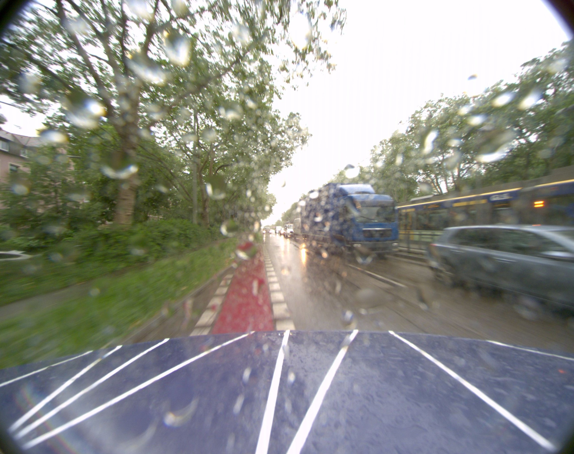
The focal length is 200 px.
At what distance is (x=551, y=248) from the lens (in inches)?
128

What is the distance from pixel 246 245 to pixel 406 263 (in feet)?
40.8

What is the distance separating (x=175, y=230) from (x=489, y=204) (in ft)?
52.6

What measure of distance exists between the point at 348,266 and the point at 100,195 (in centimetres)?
2876

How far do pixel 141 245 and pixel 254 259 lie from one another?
194 inches

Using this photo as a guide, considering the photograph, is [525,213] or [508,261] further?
[525,213]

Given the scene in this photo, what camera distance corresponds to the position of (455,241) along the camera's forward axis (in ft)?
16.1

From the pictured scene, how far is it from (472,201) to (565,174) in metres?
2.89

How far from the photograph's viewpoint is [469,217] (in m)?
9.83

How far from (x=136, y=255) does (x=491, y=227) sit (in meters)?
15.1

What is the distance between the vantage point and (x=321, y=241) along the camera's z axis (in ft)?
42.5

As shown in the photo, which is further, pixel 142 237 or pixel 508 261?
pixel 142 237

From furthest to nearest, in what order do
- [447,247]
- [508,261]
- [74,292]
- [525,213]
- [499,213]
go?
[499,213] > [525,213] > [74,292] > [447,247] > [508,261]

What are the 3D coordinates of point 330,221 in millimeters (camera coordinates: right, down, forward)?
(2240, -396, 10794)

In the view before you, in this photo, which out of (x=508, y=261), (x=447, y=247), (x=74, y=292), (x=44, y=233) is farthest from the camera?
(x=44, y=233)

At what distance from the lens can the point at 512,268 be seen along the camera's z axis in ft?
11.7

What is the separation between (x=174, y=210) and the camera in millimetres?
48707

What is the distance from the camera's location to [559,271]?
2.92m

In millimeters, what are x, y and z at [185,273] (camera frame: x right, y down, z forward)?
(-2919, 1253, 5748)

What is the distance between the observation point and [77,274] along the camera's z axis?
5727mm

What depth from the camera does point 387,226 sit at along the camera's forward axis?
28.6 feet

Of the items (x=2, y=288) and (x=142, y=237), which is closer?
(x=2, y=288)

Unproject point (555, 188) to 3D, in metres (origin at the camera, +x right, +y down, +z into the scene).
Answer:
(9.23, -1.40, 6.95)
